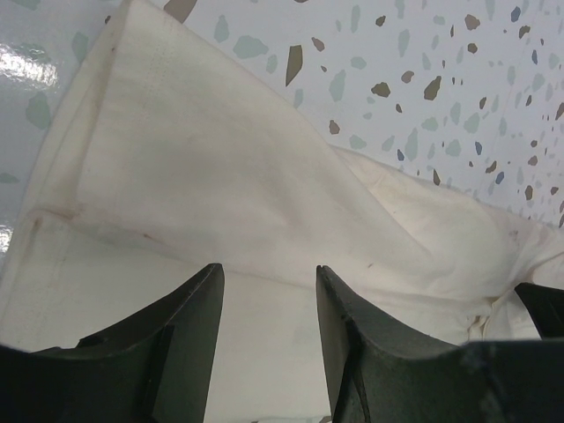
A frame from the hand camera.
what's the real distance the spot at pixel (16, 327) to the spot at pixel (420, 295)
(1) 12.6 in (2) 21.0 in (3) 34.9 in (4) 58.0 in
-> 1
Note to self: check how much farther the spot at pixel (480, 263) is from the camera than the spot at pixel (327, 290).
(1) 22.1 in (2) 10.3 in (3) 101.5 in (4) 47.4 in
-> 2
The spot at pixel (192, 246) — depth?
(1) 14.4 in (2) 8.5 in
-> 2
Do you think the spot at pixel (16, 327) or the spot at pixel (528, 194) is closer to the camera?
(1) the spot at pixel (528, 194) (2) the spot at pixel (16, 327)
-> 2
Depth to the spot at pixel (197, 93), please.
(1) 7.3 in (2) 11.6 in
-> 1
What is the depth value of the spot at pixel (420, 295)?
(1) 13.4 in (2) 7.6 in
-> 1
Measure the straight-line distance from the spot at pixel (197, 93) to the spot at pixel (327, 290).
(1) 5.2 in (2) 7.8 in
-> 1
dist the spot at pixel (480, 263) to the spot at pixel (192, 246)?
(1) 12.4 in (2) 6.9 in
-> 1
